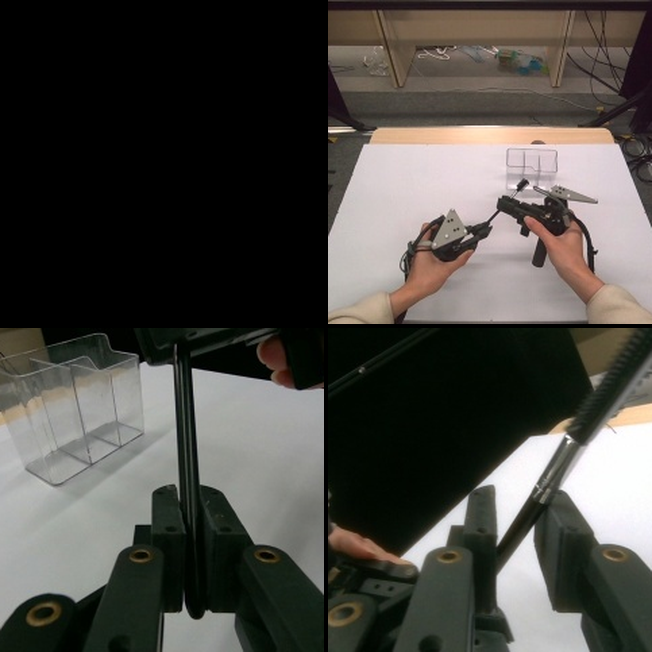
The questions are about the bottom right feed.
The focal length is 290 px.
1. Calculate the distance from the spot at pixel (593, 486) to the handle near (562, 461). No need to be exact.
30 cm
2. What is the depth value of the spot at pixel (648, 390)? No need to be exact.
201 cm
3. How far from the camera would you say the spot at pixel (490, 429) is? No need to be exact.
114 cm
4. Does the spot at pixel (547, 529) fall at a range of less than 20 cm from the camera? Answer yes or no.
yes
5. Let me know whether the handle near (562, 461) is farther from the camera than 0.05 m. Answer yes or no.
yes
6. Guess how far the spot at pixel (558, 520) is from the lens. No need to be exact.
8 cm
